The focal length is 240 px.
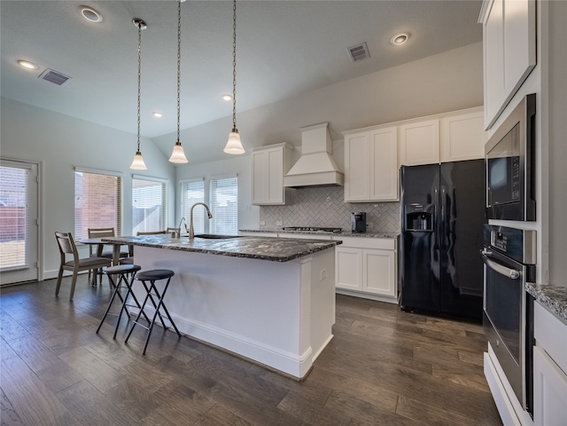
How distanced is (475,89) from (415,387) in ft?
10.9

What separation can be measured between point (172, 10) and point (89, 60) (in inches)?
60.7

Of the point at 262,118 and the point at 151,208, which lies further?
the point at 151,208

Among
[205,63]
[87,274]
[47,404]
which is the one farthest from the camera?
[87,274]

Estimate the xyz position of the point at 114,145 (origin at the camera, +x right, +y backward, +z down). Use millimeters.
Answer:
(-3612, -5203, -1432)

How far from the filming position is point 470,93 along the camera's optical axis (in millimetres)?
3037

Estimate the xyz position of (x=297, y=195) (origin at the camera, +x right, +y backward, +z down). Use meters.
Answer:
(0.27, -4.78, -0.34)

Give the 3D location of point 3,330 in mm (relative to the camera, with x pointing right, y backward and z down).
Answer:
(-2796, -2432, 1174)

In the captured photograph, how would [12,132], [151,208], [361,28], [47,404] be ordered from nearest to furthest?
[47,404] → [361,28] → [12,132] → [151,208]

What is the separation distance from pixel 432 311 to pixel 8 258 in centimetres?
633

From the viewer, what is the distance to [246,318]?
2010 mm

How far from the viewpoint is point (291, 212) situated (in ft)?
15.9

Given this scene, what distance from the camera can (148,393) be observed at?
1592 mm

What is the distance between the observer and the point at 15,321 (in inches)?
104

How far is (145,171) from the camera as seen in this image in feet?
19.2

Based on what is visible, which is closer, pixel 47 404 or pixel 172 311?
pixel 47 404

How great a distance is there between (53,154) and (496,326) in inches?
251

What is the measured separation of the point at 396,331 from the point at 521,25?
8.05ft

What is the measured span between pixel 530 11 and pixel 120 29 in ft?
10.6

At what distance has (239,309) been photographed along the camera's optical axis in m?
2.05

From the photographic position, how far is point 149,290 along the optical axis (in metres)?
2.44

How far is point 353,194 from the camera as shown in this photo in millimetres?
3850

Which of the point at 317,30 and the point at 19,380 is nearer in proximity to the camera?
the point at 19,380
